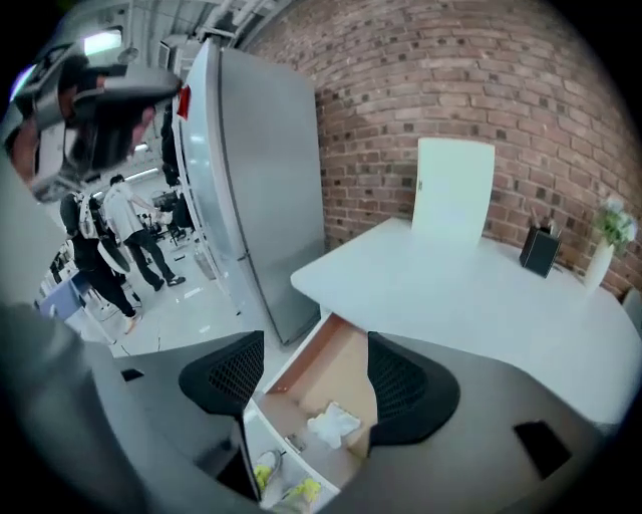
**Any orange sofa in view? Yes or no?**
no

**Identify whichever of the spot at 334,292 and the spot at 349,162 lies farther from the camera. Answer in a sentence.**
My answer is the spot at 349,162.

**From where this photo was taken, how far away is the drawer? Tell me briefly.**
About 0.370 metres.

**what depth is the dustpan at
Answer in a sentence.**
The camera can't see the dustpan from here.

